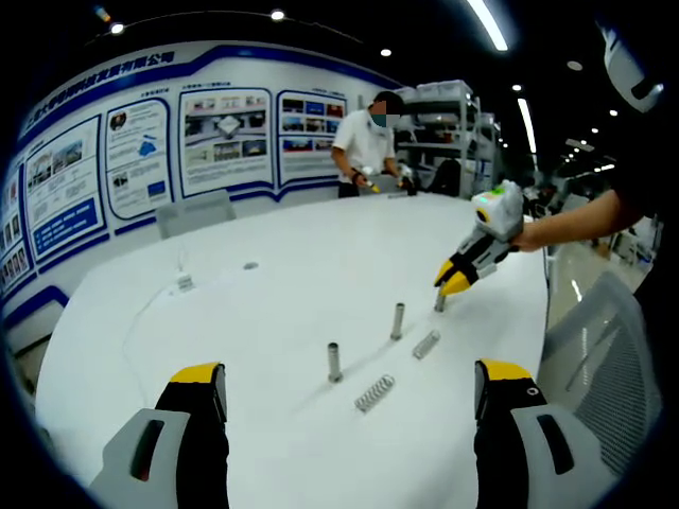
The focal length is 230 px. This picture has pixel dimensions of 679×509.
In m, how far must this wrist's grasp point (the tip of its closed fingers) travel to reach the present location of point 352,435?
0.13

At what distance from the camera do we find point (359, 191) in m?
1.59

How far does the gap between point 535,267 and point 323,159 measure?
2482 mm

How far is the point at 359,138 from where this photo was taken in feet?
4.51

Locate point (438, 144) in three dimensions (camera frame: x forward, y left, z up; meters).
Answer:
(1.878, -0.914, 1.137)

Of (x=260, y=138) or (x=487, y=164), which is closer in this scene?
(x=260, y=138)

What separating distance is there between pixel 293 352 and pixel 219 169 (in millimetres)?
2084

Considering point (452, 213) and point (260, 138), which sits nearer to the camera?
point (452, 213)

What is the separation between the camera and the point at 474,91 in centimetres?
293.3

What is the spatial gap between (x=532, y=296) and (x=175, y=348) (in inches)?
26.98

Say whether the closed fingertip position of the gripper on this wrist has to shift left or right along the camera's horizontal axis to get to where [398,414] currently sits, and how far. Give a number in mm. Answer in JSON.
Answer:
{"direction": "right", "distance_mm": 52}

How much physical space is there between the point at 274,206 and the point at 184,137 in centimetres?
123.1

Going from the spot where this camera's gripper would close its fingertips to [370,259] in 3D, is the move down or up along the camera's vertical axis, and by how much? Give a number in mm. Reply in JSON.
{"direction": "up", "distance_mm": 60}

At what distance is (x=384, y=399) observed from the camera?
21.3 cm

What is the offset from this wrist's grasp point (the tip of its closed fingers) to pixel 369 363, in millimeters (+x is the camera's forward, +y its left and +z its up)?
(149, -27, -73)

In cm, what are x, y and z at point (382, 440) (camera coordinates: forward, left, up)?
(16.6, -3.6, -17.7)

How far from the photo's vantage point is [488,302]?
365 millimetres

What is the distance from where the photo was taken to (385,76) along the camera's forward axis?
2585 millimetres

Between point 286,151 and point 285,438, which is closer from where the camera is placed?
point 285,438

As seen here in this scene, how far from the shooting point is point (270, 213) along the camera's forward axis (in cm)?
106.3

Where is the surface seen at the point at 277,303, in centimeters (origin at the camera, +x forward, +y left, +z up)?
(38.3, 12.2, -7.8)

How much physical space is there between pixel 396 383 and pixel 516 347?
203 millimetres

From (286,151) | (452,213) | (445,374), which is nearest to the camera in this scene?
(445,374)

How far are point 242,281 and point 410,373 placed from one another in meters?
0.38

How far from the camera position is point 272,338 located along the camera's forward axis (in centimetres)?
30.2

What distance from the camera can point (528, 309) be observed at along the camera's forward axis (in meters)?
0.33

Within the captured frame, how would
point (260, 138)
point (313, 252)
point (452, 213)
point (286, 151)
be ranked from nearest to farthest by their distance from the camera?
point (313, 252) → point (452, 213) → point (260, 138) → point (286, 151)
